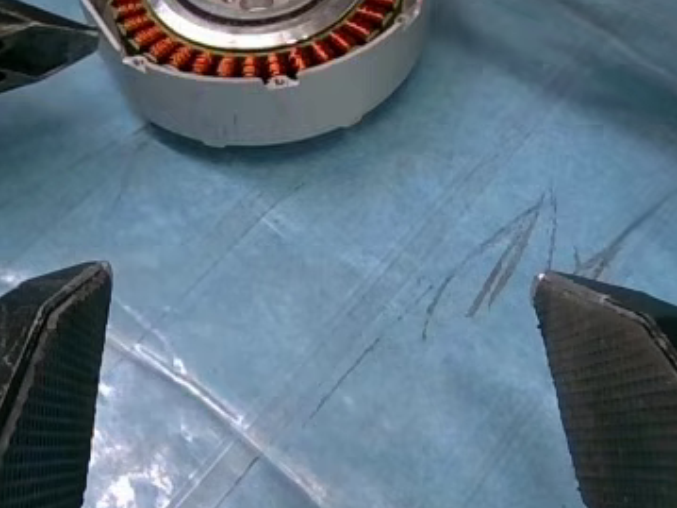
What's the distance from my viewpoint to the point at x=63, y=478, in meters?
Roughly 0.079 meters.

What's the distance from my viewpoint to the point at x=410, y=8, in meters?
Roughly 0.186 meters.

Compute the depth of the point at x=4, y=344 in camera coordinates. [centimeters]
Roughly 7.3 centimeters.

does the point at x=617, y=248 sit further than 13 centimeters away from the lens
Yes.

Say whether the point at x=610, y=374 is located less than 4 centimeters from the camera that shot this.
No.

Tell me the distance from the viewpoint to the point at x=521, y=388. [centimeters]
Roughly 16.9 centimeters.

